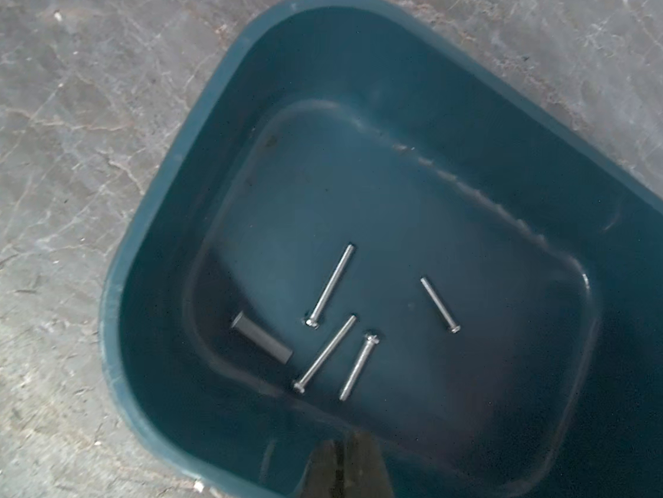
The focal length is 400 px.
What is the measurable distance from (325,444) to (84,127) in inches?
6.76

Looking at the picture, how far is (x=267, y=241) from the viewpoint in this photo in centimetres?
19.5

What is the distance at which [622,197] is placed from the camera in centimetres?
18.0

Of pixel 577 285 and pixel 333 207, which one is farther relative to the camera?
pixel 577 285

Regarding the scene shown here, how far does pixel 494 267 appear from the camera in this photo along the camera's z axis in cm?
22.4

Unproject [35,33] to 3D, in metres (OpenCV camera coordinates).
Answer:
(-0.132, -0.090, 0.180)

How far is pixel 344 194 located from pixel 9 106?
153 mm

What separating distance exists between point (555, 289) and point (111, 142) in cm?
24.9

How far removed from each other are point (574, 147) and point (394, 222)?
88mm

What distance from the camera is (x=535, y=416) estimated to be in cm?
22.6

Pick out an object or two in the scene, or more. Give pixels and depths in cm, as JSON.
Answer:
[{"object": "short dark cylinder", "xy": [259, 337], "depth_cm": 19.2}, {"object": "tub", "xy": [657, 295], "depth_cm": 20.1}]

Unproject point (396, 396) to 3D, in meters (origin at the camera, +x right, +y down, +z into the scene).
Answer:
(0.034, 0.071, 0.207)

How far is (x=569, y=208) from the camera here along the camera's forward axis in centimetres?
20.1

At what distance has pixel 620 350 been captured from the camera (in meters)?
0.215

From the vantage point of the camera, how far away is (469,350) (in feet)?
0.717

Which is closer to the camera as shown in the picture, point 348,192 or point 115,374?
point 115,374

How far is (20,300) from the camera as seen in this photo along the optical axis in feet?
0.573

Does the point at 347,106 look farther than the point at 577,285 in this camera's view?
No
